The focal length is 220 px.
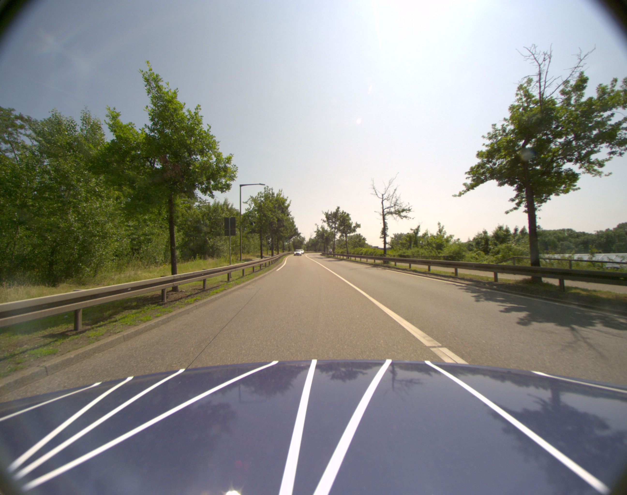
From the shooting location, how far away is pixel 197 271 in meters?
14.2

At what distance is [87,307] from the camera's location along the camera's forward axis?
3859mm

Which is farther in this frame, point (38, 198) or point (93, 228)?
point (93, 228)

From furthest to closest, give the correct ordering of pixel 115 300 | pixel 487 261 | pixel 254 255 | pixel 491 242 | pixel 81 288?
pixel 254 255
pixel 491 242
pixel 487 261
pixel 81 288
pixel 115 300

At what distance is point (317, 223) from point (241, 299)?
199ft

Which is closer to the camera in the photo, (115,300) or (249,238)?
(115,300)

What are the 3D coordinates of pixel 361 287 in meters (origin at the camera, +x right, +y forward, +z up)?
(1.90, 9.05, -1.56)

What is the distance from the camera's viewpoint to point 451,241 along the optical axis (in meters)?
19.6

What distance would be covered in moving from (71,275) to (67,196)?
13.2 feet

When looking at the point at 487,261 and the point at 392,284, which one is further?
the point at 487,261

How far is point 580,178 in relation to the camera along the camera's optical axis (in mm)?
7210

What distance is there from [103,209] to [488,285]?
15.3 meters

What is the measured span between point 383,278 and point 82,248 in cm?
1465

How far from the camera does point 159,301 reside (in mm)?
5875

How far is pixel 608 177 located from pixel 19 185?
20.6m

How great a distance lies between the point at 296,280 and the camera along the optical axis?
38.0 feet

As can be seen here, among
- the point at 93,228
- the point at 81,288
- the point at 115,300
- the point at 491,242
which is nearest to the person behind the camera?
the point at 115,300

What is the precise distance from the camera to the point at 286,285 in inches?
397

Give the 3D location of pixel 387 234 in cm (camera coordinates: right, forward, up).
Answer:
(653, 1977, 143)

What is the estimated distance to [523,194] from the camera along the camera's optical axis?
26.5ft

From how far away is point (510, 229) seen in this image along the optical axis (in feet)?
55.3

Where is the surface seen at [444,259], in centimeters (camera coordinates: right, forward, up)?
(969, 1641, -71)

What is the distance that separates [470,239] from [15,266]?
28922 mm
